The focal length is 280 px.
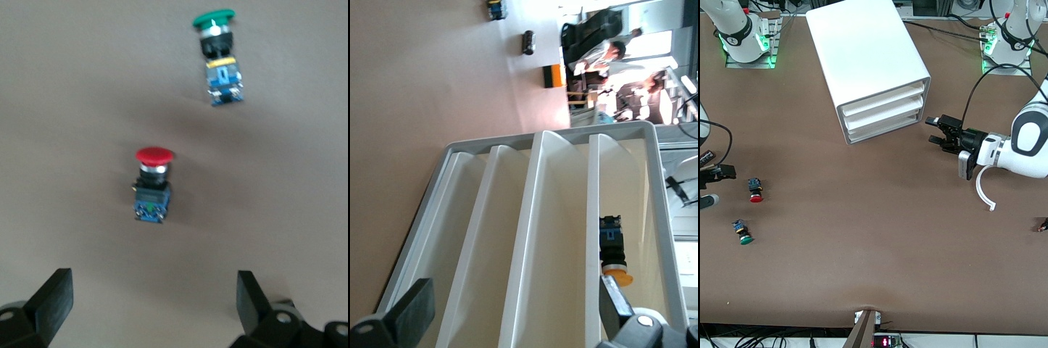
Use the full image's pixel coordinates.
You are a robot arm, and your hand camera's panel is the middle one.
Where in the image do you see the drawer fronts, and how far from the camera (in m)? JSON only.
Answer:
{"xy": [541, 240], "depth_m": 0.318}

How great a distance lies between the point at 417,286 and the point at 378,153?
0.210 m

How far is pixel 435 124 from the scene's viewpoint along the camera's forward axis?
402 millimetres

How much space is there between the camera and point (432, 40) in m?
0.401

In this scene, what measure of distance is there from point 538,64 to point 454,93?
0.568 meters

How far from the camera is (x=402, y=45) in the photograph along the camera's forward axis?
1.132 ft

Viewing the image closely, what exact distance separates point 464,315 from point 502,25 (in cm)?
61.4

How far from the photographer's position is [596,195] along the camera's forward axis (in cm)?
28.4

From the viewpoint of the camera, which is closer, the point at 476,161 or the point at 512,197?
the point at 512,197

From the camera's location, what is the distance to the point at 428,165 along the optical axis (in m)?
0.383

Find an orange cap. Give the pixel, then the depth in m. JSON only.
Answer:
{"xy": [614, 250], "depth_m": 0.315}

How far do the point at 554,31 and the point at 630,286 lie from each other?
117.4 cm

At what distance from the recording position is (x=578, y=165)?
0.381 m

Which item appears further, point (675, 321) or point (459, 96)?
point (459, 96)

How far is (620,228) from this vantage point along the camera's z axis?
323mm

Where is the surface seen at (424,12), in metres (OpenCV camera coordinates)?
(-0.135, -0.220, 0.386)

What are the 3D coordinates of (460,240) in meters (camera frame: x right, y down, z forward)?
(-0.089, 0.094, 0.398)

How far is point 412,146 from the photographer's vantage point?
14.00 inches

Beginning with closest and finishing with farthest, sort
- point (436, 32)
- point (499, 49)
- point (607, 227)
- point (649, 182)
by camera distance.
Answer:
point (649, 182)
point (607, 227)
point (436, 32)
point (499, 49)
